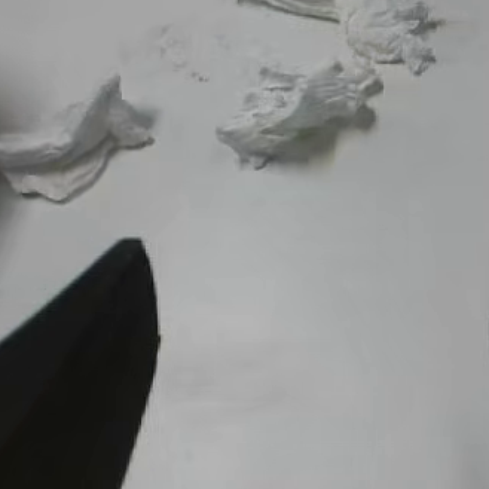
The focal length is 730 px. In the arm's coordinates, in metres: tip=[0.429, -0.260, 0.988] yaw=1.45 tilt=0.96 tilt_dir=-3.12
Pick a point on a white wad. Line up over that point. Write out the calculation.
White wad: pixel (52, 162)
Spot straight below the gripper: (415, 447)
Error right in the picture ≈ -0.165 m
Error up in the picture ≈ 0.132 m
Picture right, in the arm's axes = (cos(yaw), sin(yaw)) = (cos(1.45), sin(1.45)) = (0.121, 0.993)
Picture up, in the arm's axes = (-sin(yaw), cos(yaw)) = (-0.993, 0.121)
Move = error right × picture right + error up × picture up = -0.165 × (0.121, 0.993) + 0.132 × (-0.993, 0.121) = (-0.151, -0.148) m
Goal = tip + move = (0.429, -0.260) + (-0.151, -0.148) = (0.278, -0.408) m
Length of the move = √((-0.151)² + (-0.148)²) = 0.211 m
Lined up already (within 0.02 m)? 0.211 ≥ 0.02, so no
